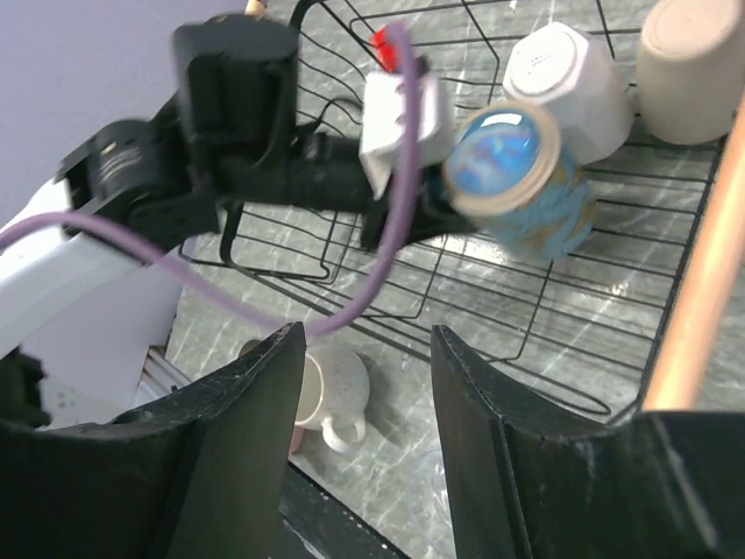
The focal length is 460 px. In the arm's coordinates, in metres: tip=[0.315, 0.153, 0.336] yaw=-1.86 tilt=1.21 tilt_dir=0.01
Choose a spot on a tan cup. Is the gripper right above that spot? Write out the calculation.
Tan cup: at (693, 70)
Spot straight below the gripper: (604, 365)
Gap right in the image ≈ 0.098 m
Gap up in the image ≈ 0.177 m
Image right, in the arm's axes = (cos(yaw), sin(yaw)) = (cos(-1.86), sin(-1.86)) = (-0.285, -0.958)
Image up, in the arm's axes = (-sin(yaw), cos(yaw)) = (0.958, -0.285)
Move = gap right * image right + gap up * image up = 0.098 * (-0.285, -0.958) + 0.177 * (0.958, -0.285) = (0.142, -0.144) m
New position = tip + move = (0.315, 0.153) + (0.142, -0.144) = (0.457, 0.009) m
Length of the move = sqrt(0.142^2 + (-0.144)^2) = 0.202 m
Lined up (within 0.02 m)? 0.202 >= 0.02, so no
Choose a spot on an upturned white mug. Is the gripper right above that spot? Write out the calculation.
Upturned white mug: at (570, 82)
Spot straight below the gripper: (604, 365)
Gap right in the image ≈ 0.030 m (measured parallel to the ground, though from here the point appears left of the landing spot)
Gap up in the image ≈ 0.188 m
Image right, in the arm's axes = (cos(yaw), sin(yaw)) = (cos(-1.86), sin(-1.86)) = (-0.285, -0.958)
Image up, in the arm's axes = (-sin(yaw), cos(yaw)) = (0.958, -0.285)
Move = gap right * image right + gap up * image up = 0.030 * (-0.285, -0.958) + 0.188 * (0.958, -0.285) = (0.172, -0.082) m
New position = tip + move = (0.315, 0.153) + (0.172, -0.082) = (0.487, 0.071) m
Length of the move = sqrt(0.172^2 + (-0.082)^2) = 0.191 m
Lined up (within 0.02 m)? 0.191 >= 0.02, so no
